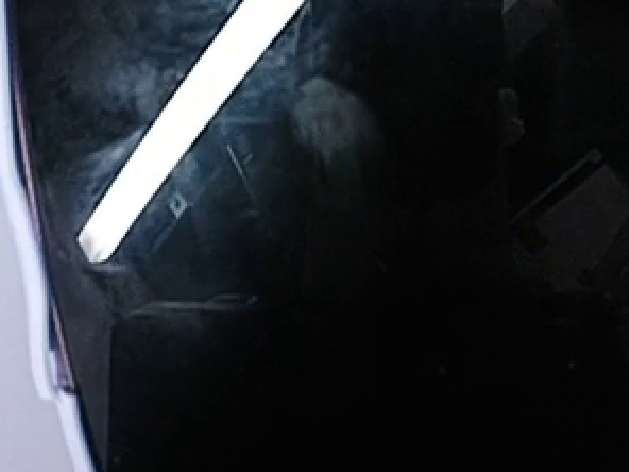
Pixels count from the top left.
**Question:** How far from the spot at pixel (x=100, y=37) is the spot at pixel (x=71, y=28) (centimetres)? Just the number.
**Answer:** 0.4

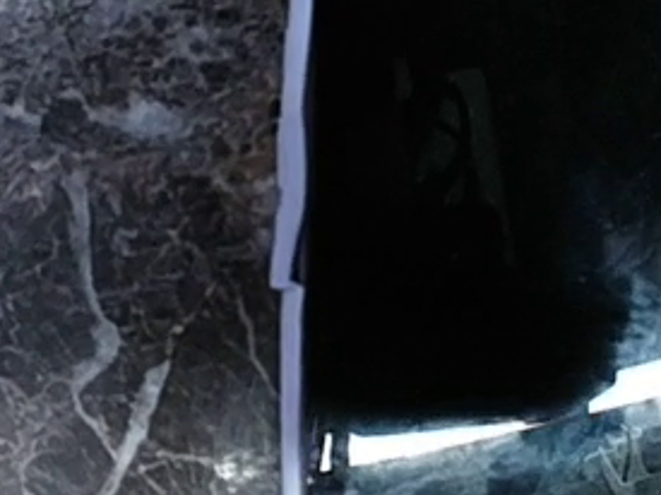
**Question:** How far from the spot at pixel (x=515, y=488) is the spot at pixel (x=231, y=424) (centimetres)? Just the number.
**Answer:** 4.9

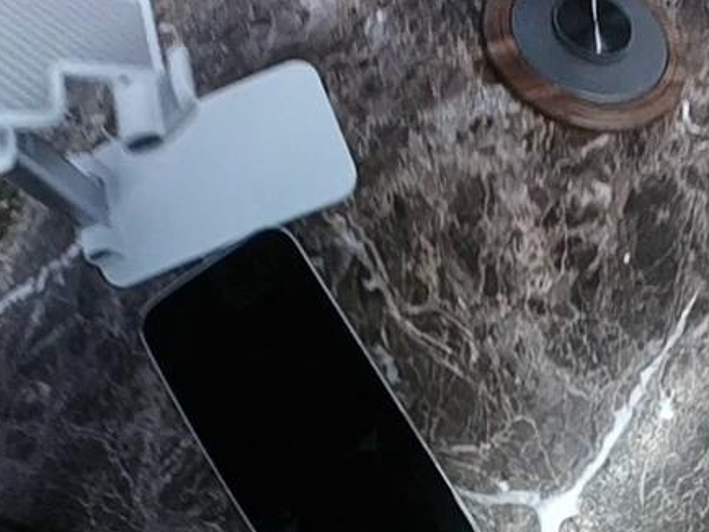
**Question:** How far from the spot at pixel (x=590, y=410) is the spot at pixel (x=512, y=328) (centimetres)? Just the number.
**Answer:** 4.3

